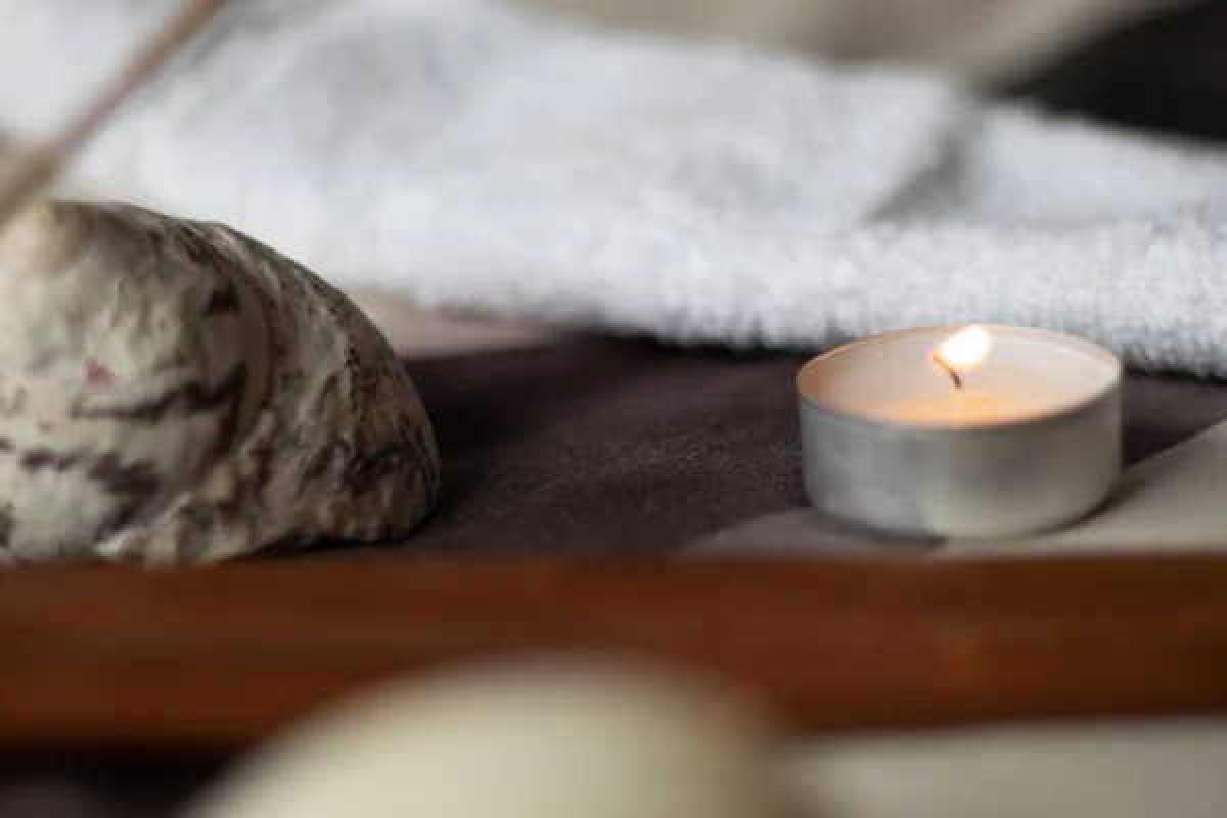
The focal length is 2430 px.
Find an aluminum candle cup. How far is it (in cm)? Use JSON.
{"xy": [962, 430], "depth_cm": 28.4}
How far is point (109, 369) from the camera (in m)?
0.280
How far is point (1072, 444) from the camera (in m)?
0.288
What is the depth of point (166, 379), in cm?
28.1
